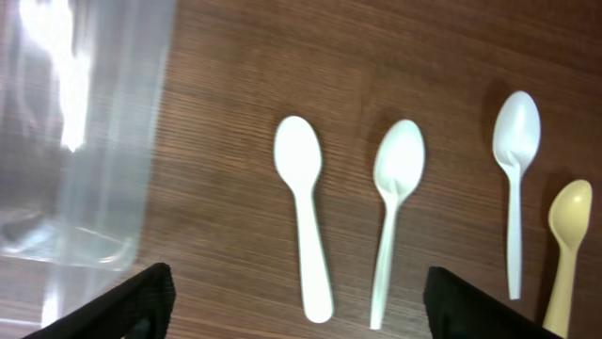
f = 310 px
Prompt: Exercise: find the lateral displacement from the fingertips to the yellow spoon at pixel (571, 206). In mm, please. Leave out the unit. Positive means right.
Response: 216

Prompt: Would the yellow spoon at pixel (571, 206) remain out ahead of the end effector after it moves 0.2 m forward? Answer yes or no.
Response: No.

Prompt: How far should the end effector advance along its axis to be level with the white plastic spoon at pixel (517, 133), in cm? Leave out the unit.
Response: 15.3

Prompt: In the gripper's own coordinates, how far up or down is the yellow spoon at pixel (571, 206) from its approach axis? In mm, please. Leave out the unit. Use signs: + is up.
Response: -56

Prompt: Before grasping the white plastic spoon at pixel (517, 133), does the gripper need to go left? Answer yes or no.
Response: No.

